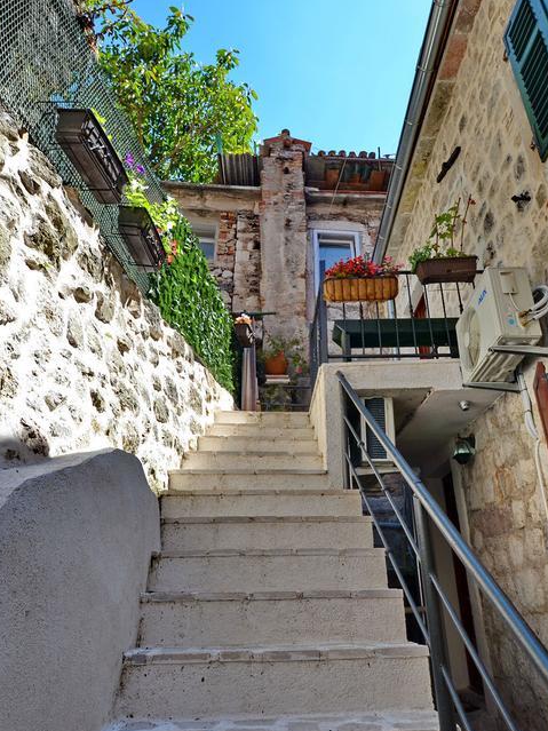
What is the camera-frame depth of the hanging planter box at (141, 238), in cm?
301.4
